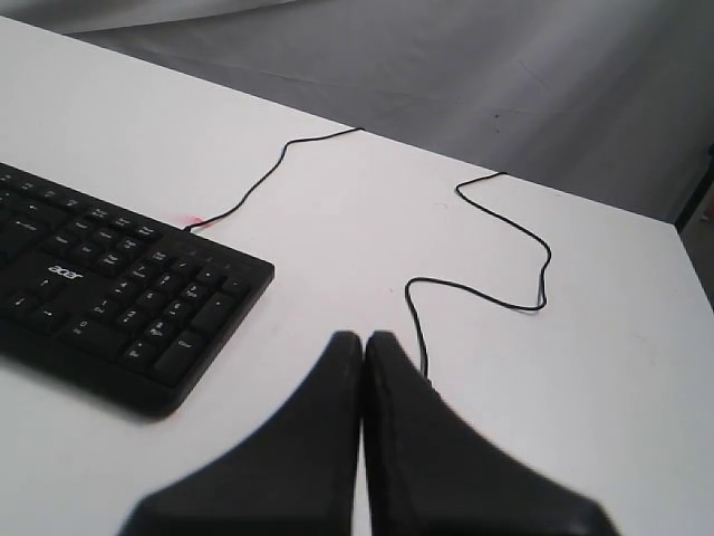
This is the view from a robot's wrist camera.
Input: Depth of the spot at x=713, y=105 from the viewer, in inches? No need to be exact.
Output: 43
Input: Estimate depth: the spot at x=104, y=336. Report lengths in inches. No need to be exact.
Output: 13
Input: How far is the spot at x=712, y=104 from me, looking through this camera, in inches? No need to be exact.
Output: 43
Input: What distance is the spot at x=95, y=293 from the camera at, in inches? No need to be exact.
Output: 14
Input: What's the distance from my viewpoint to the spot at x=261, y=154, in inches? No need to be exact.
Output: 23
